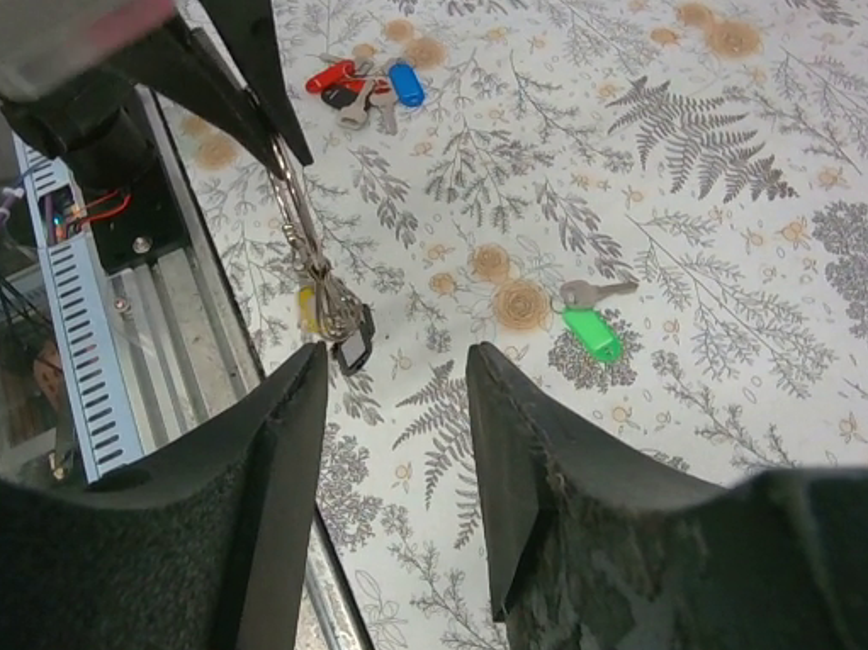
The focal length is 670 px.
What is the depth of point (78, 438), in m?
0.455
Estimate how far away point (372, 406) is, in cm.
44.5
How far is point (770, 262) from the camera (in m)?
0.462
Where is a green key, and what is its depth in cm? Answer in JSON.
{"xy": [586, 325], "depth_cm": 45.2}
